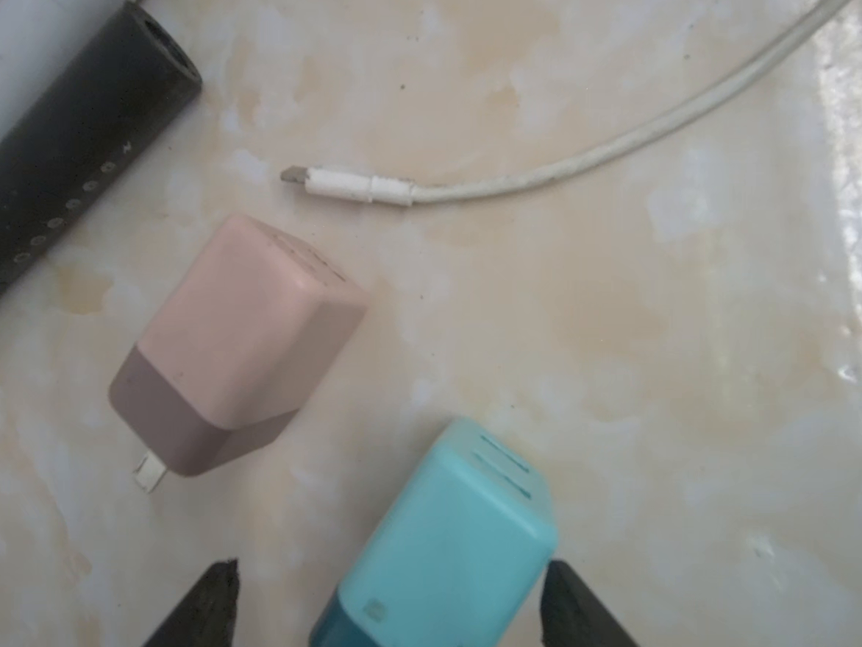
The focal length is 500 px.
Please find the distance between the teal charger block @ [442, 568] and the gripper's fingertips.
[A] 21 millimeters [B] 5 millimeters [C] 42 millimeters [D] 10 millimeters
[A] 21 millimeters

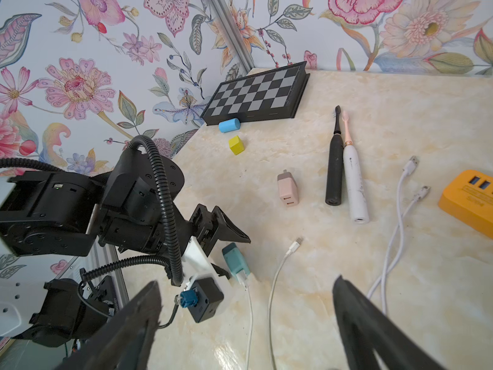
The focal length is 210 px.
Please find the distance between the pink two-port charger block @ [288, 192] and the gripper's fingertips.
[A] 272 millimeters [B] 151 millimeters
[A] 272 millimeters

